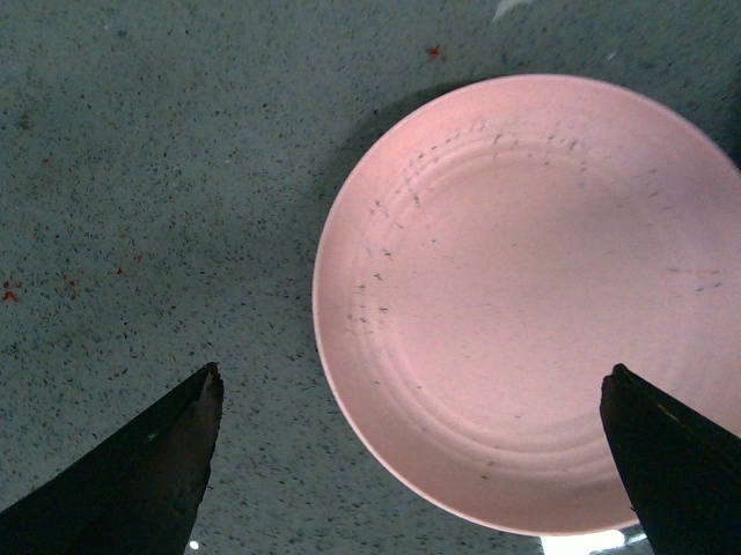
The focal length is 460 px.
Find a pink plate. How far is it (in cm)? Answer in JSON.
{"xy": [536, 234], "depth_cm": 25.3}
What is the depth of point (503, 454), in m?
0.23
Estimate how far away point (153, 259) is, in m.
0.27
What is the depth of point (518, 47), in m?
0.27
